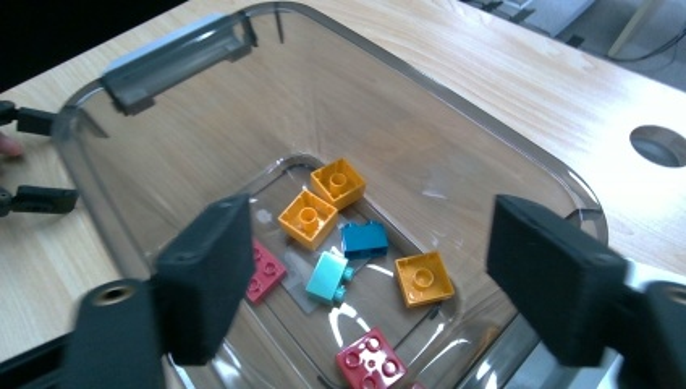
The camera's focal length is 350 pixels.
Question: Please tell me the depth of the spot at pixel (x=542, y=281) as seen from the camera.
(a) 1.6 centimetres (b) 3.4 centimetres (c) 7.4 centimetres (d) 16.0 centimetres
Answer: (c) 7.4 centimetres

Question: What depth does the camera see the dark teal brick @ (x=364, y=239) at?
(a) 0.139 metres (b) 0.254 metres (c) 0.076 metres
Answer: (b) 0.254 metres

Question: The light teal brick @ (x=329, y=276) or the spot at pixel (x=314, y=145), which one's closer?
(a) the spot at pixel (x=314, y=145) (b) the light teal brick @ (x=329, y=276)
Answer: (b) the light teal brick @ (x=329, y=276)

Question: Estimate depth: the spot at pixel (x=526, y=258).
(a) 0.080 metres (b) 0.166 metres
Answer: (a) 0.080 metres

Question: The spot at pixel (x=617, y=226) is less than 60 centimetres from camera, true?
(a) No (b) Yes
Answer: (b) Yes

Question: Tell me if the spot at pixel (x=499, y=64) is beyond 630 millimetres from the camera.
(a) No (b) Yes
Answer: (a) No

